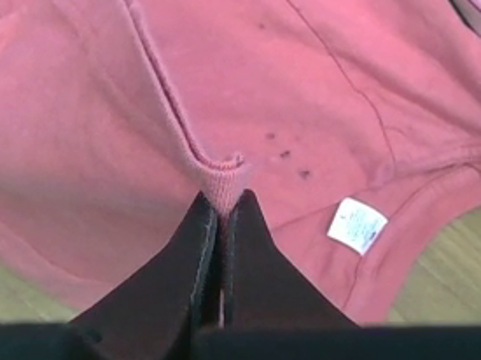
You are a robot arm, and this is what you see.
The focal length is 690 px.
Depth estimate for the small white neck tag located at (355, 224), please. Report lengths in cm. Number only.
38.7
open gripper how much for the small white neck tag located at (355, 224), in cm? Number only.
2.8
